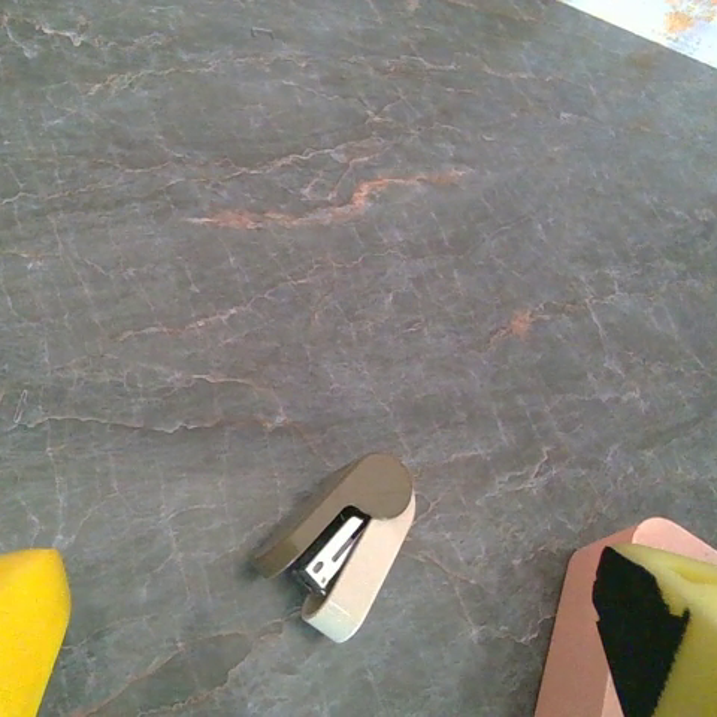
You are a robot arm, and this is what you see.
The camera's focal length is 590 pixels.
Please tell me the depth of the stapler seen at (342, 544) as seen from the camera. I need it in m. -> 0.214 m, roughly.
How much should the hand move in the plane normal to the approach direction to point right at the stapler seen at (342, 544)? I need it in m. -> It's 0.005 m right and 0.082 m down.
